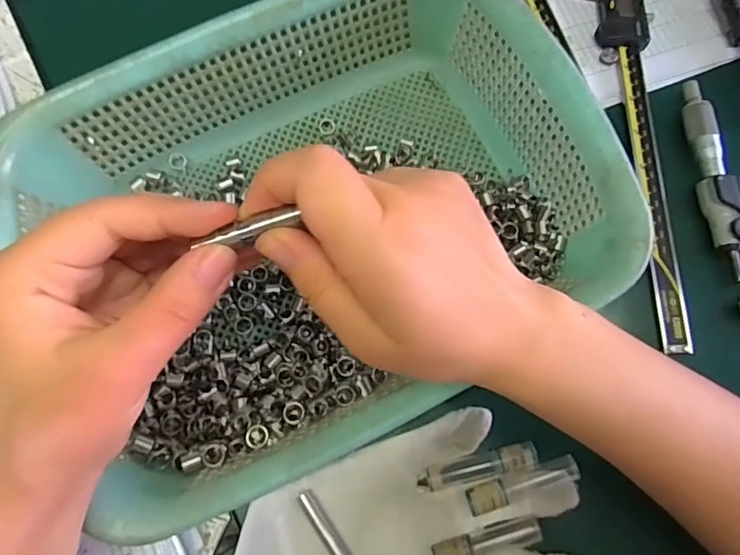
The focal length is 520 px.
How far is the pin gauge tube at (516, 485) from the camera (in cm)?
27.1
